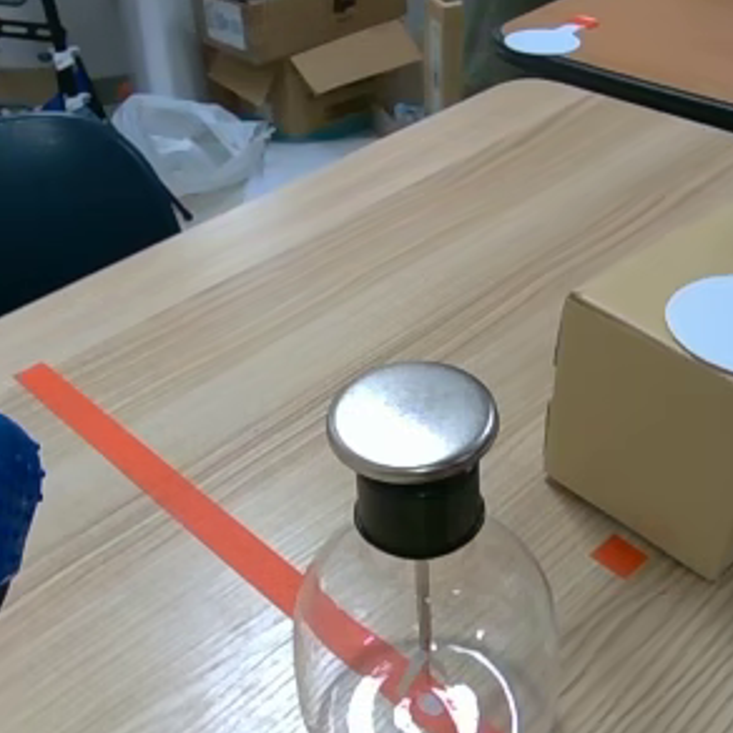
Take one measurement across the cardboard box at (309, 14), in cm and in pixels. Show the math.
Physical size ≈ 48.5 cm
Endpoints: (198, 29), (405, 3)
Apparent size = √((405 − 198)² + (29 − 3)²) = 209 px
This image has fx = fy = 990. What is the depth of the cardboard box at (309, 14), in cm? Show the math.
Depth = focal length × physical size ÷ apparent size = 990 × 48.5 ÷ 209 = 229.7 cm
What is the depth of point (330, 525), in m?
0.460
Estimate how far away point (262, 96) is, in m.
2.287
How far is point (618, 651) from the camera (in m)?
0.399
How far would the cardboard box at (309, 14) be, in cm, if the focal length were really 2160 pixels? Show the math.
Depth = focal length × physical size ÷ apparent size = 2160 × 48.5 ÷ 209 = 501.2 cm
